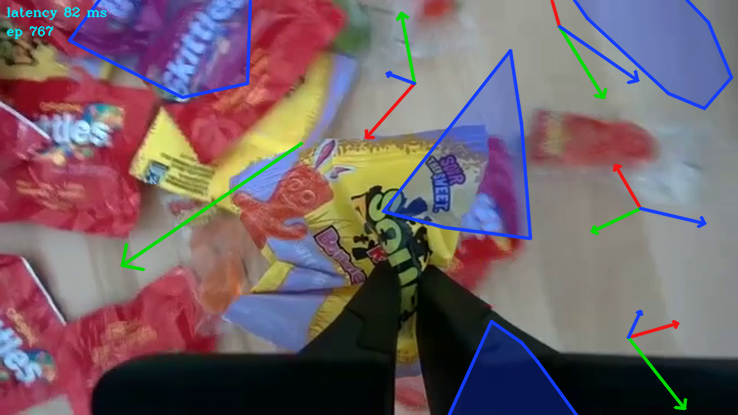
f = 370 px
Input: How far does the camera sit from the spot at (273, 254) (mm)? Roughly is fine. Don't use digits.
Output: one hundred ten millimetres
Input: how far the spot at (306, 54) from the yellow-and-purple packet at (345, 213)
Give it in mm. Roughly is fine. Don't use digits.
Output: eighty-five millimetres
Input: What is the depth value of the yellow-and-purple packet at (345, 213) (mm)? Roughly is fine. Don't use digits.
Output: one hundred two millimetres
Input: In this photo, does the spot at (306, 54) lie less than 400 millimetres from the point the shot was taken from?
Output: yes
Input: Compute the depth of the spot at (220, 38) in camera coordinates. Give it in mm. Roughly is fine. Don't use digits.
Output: one hundred fifty-eight millimetres
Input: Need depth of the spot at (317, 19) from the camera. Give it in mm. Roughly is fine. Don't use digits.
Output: one hundred fifty-three millimetres
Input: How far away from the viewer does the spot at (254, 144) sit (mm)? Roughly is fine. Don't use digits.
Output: one hundred fifty-eight millimetres
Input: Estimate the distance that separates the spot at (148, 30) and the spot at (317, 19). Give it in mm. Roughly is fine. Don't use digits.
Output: eighty-one millimetres
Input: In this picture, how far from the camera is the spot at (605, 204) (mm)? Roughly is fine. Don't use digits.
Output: one hundred sixty-two millimetres
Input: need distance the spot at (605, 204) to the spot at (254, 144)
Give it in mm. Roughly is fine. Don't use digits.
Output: one hundred fifty-five millimetres
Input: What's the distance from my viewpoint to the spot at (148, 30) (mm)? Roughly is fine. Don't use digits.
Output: one hundred sixty-nine millimetres
